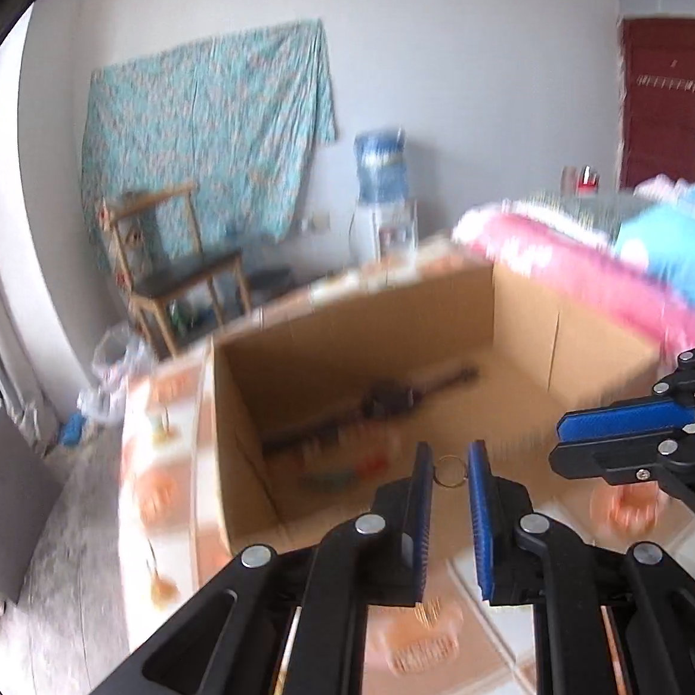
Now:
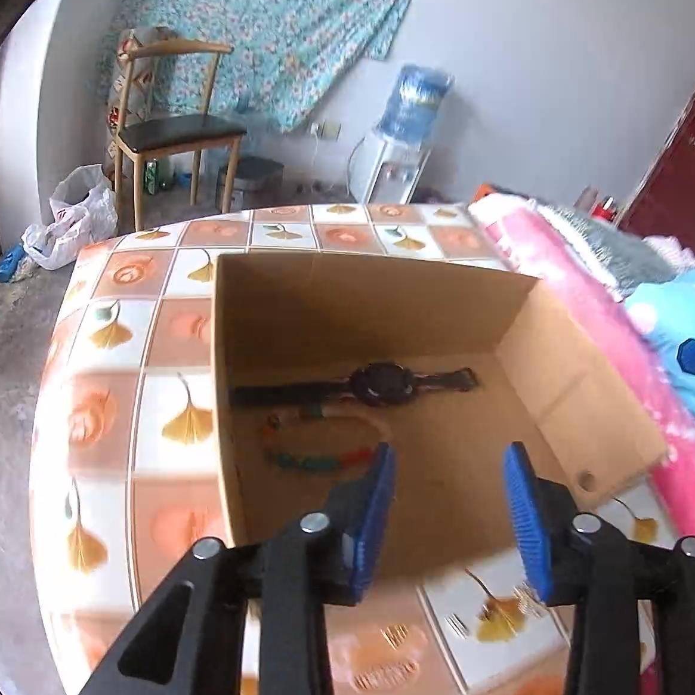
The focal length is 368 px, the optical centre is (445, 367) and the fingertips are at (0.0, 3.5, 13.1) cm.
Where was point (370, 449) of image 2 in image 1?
[386, 456]
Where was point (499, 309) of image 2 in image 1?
[478, 304]
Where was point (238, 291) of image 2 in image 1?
[242, 367]
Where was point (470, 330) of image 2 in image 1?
[460, 331]
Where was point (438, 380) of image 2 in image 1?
[441, 381]
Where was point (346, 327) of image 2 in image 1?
[348, 366]
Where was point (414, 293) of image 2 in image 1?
[392, 319]
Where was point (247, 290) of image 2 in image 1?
[249, 364]
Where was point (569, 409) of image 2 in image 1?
[564, 360]
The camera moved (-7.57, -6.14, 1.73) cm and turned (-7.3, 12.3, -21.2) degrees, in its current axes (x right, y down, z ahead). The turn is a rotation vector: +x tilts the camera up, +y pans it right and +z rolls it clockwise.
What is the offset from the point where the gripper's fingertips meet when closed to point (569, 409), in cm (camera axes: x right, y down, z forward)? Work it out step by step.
Match in image 1: (564, 360)
Lens distortion: small
Without the rotation = (564, 360) rotated by (7.3, -12.3, 21.2) degrees = (486, 343)
Disparity in x = 486 - 569 = -83 px
Pixels from centre = 486 - 445 = 41 px
Depth = (focal length * move right - pixels from centre * move ahead) / disparity = (368 * (-7.57) - 41 * 1.73) / (-83) = (-2785.76 - 70.93) / (-83) = -2856.69 / (-83) = 34.4 cm
Right of the camera ~ 12.2 cm
Down from the camera ~ 4.1 cm
Offset = (right, down, depth) - fingertips = (12.2, 4.1, 34.4) - (0.0, 3.5, 13.1) = (12.2, 0.6, 21.3) cm
Would closing now pinch that exact spot? no
